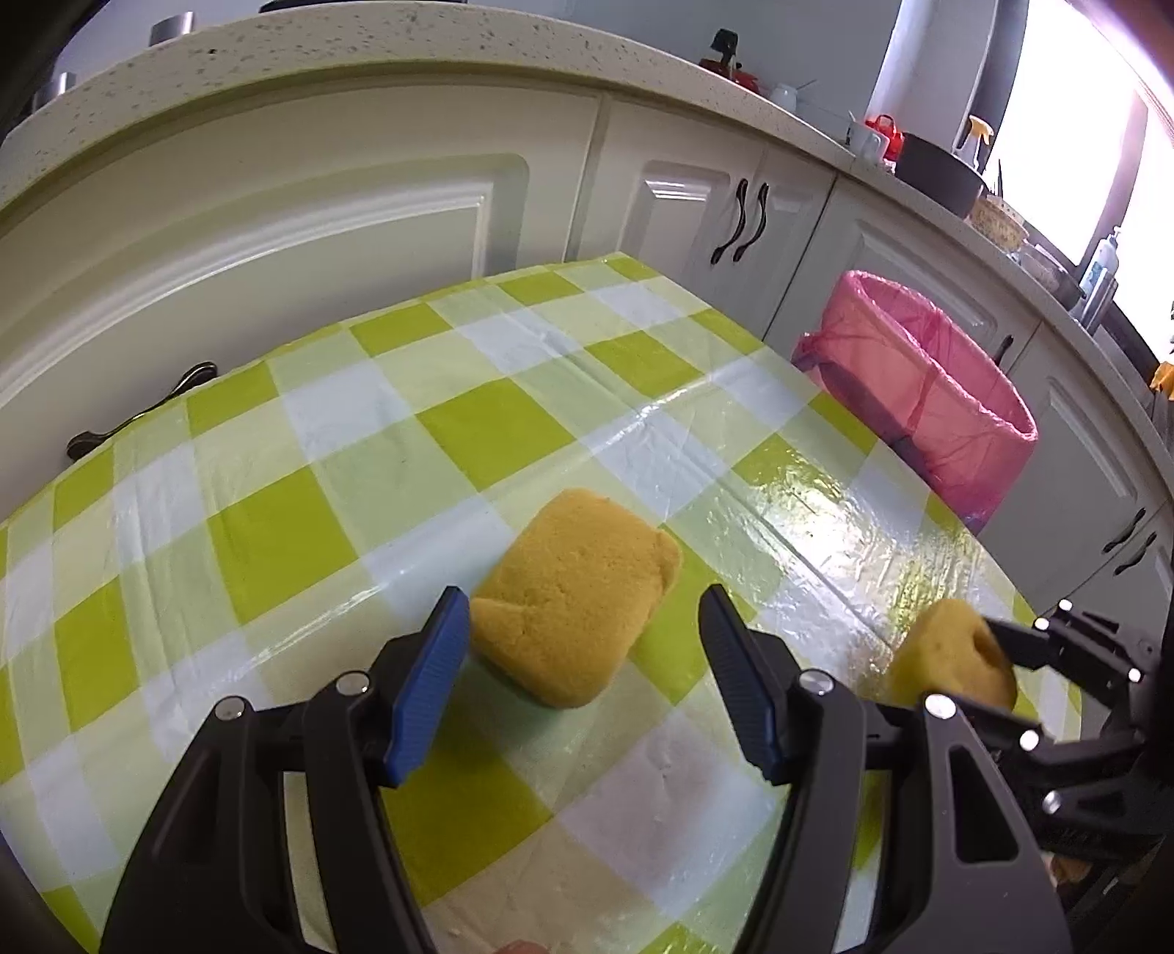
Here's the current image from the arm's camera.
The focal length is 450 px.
### The yellow sponge located at x=560, y=614: how wide? Measure in millimeters. Return JSON.
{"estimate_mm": 47}

### Next, the distance between the pink bag located at x=886, y=352 and the yellow sponge located at x=560, y=614. Measure in millimeters. Return JSON.
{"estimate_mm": 298}

### Where along the depth axis is the yellow sponge located at x=560, y=614, counting from the camera? Measure in millimeters. Return JSON.
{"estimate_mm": 127}

